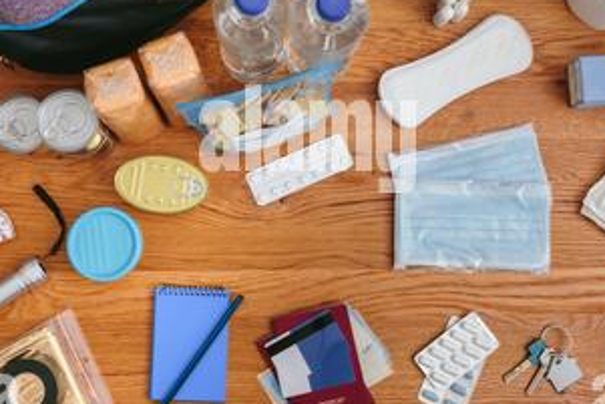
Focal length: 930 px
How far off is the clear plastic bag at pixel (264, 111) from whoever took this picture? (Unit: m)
0.994 meters or so.
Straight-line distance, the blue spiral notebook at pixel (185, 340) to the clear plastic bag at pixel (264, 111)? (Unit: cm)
I'd say 26.8 centimeters.
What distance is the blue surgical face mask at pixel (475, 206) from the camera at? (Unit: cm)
The blue surgical face mask at pixel (475, 206) sits about 106.4 centimeters away.
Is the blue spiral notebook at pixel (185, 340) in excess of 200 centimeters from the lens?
No.
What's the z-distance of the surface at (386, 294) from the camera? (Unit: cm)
Roughly 105.0 centimeters from the viewpoint.
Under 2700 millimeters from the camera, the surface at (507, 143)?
Yes.
